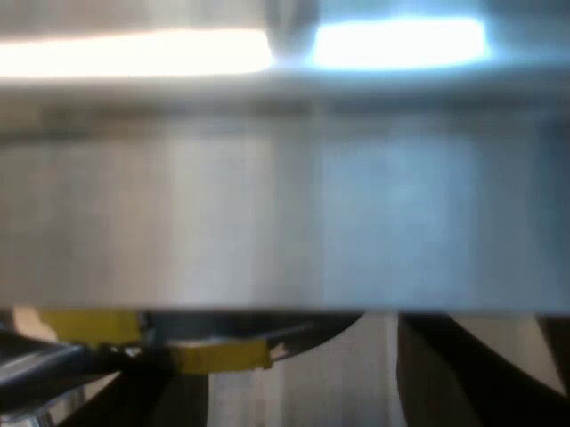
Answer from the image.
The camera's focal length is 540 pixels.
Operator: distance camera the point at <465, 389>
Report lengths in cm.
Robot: 6.9 cm
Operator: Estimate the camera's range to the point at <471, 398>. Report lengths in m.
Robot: 0.067 m
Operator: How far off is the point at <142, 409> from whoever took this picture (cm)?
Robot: 6.9 cm
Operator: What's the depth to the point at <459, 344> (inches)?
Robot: 3.1 in
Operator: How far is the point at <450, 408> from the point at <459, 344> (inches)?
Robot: 0.4 in
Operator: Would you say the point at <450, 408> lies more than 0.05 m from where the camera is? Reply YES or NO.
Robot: YES
